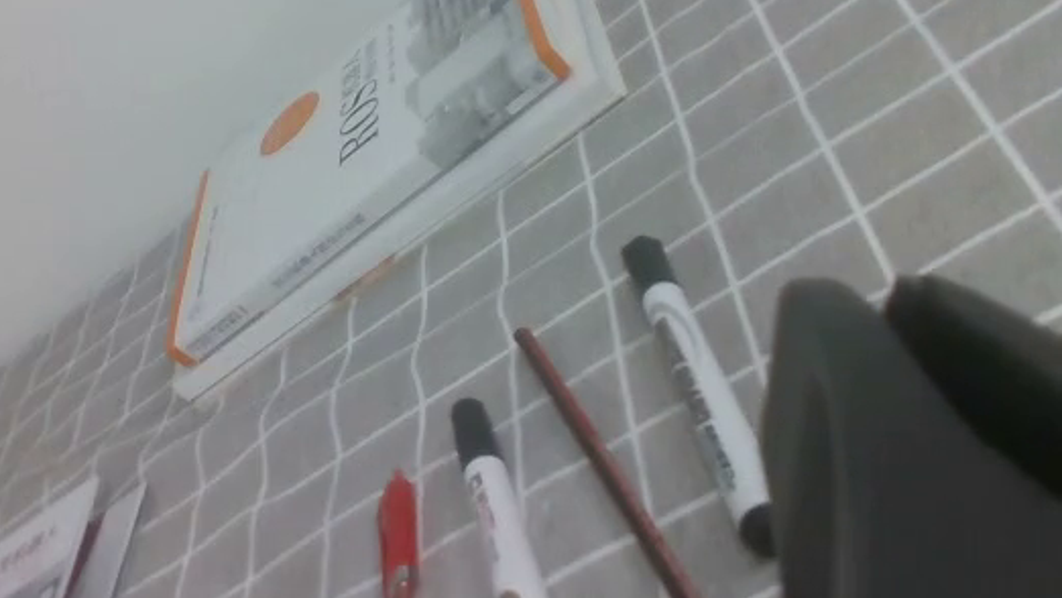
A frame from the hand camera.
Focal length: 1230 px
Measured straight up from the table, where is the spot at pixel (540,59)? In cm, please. 3
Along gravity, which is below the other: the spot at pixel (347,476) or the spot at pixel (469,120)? spot at pixel (347,476)
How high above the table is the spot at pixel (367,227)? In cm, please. 2
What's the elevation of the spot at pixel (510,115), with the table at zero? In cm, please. 2
